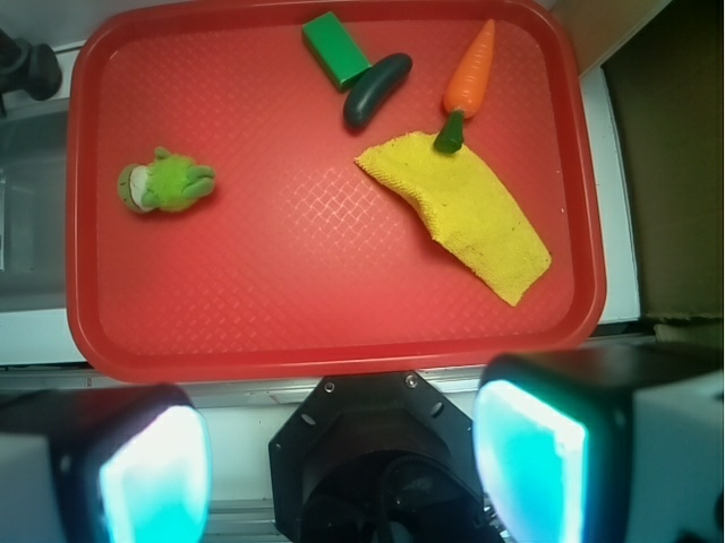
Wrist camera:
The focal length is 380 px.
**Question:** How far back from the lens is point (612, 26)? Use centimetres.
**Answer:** 23.9 cm

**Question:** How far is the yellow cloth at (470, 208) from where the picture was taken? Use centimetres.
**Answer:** 26.4 cm

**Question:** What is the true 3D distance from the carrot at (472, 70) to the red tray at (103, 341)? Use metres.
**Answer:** 0.347 m

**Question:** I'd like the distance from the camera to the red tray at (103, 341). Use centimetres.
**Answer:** 27.6 cm

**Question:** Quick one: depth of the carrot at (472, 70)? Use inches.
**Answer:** 10.7 in

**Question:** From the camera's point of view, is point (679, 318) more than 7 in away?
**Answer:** Yes

